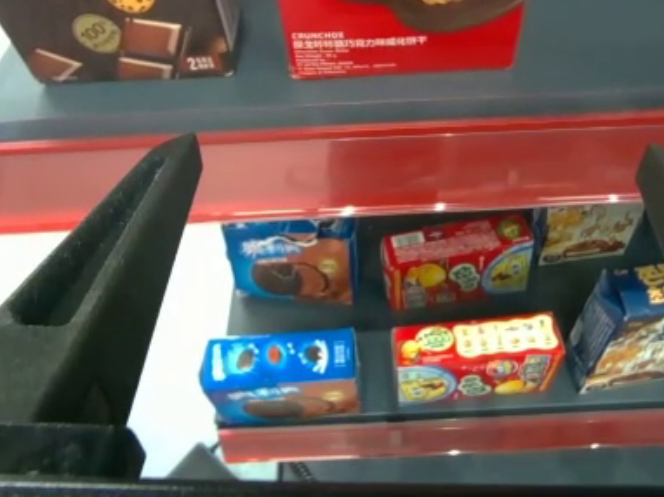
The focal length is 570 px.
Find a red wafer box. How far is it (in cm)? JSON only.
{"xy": [491, 357], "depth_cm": 46.2}
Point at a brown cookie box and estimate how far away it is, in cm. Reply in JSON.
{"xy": [98, 16], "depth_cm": 20.1}
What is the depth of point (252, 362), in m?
0.46
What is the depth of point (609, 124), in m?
0.21
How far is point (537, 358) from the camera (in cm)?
46.8
